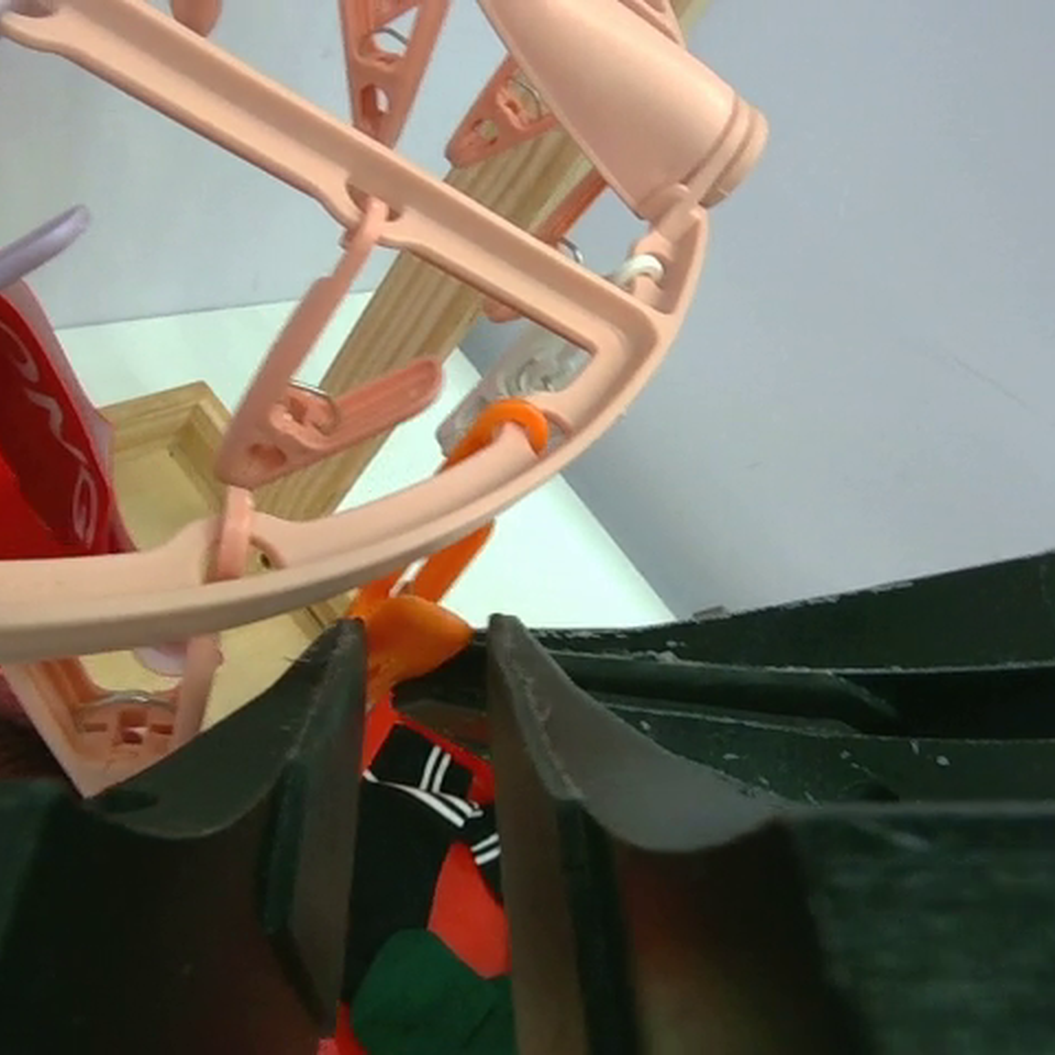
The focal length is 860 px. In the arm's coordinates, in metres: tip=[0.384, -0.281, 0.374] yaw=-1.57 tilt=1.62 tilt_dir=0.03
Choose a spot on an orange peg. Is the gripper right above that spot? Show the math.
Orange peg: at (418, 627)
Spot straight below the gripper: (400, 665)
Error right in the image ≈ 0.000 m
Error up in the image ≈ 0.004 m
Image right, in the arm's axes = (cos(yaw), sin(yaw)) = (cos(-1.57), sin(-1.57)) = (0.001, -1.000)
Image up, in the arm's axes = (-sin(yaw), cos(yaw)) = (1.000, 0.001)
Move = error right × image right + error up × image up = 0.000 × (0.001, -1.000) + 0.004 × (1.000, 0.001) = (0.004, 0.000) m
Target = tip + move = (0.384, -0.281) + (0.004, 0.000) = (0.388, -0.281) m
Distance to move = √(0.004² + 0.000²) = 0.004 m
Lined up (within 0.02 m)? 0.004 < 0.02, so yes
